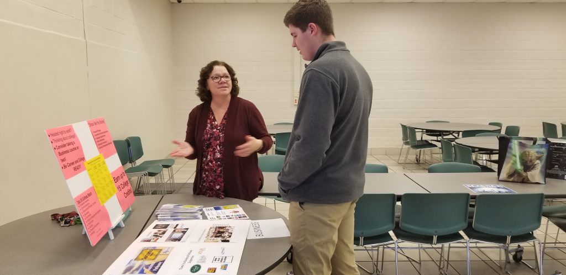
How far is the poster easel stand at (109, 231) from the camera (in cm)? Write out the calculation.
Opposite edges: (81, 232), (131, 211)
True size ≈ 25.0 cm
Size in the image = √((131 − 81)² + (232 − 211)²) = 54 px
Focal length ≈ 350 px
Distance = focal length × true size / size in the image = 350 × 25.0 / 54 = 162.0 cm
